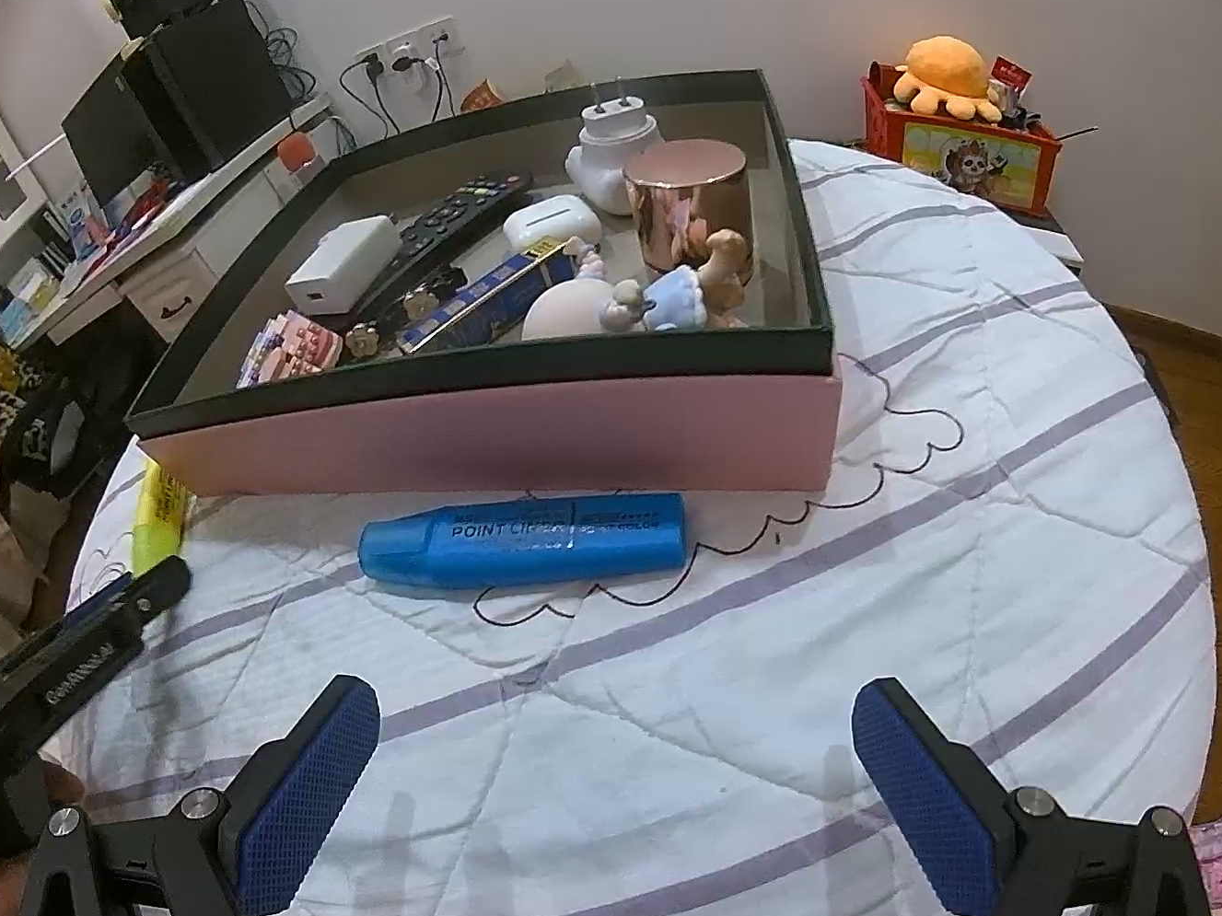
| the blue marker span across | 2.6 centimeters |
